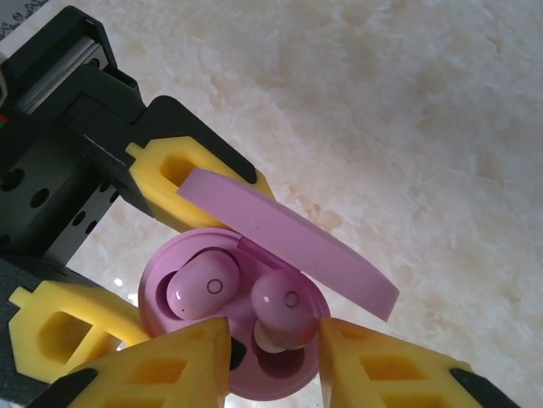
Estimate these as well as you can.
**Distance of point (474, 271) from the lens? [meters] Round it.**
It's roughly 0.37 meters from the lens.

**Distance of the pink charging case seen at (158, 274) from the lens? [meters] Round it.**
It's roughly 0.09 meters from the lens.

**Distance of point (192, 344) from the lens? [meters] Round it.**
It's roughly 0.07 meters from the lens.

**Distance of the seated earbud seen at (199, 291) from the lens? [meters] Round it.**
It's roughly 0.09 meters from the lens.

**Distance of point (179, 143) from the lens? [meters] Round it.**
It's roughly 0.10 meters from the lens.

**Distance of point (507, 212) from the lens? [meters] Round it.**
It's roughly 0.38 meters from the lens.

